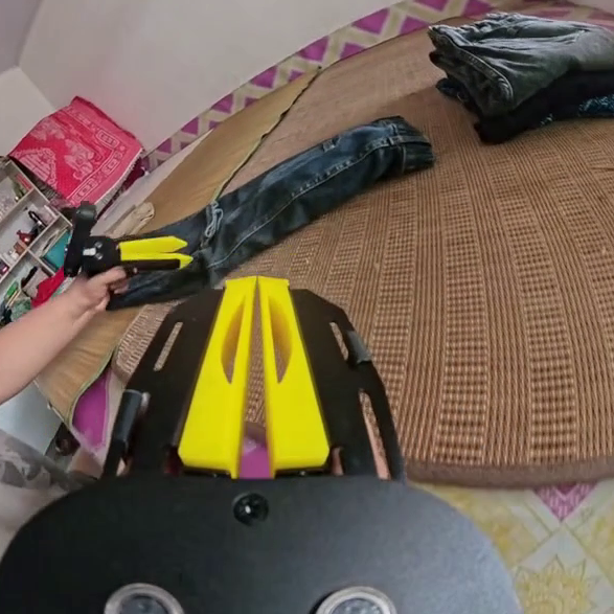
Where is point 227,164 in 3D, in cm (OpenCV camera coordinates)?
(-24.6, -45.5, 85.5)

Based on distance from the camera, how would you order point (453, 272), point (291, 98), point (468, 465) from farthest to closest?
point (291, 98)
point (453, 272)
point (468, 465)

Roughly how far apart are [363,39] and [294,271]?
1.646 meters

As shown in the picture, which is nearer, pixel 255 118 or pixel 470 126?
pixel 470 126

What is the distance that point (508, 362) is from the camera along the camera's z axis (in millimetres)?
190

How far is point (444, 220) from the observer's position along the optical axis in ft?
0.975

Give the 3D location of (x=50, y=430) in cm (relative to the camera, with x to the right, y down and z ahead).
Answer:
(-194.2, 104.0, 165.0)

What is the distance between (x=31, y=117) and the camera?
156.8 cm

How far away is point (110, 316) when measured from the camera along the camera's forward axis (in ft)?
1.858

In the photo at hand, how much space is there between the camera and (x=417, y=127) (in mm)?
437

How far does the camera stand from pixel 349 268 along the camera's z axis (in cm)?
32.6

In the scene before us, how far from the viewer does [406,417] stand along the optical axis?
207 millimetres

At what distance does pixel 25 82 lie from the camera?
55.54 inches

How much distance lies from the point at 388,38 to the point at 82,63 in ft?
7.653

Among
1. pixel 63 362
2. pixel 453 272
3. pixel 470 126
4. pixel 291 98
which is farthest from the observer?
pixel 291 98

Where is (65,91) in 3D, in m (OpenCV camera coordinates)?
(-2.118, -1.932, 1.612)

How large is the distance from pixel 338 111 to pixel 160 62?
5.784 ft

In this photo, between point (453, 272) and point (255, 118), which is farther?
point (255, 118)

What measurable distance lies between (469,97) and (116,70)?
2.521m

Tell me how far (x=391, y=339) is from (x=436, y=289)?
6.1 centimetres

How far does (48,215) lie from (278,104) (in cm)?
218.2

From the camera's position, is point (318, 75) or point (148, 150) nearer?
point (318, 75)

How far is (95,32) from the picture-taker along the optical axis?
118.6 centimetres
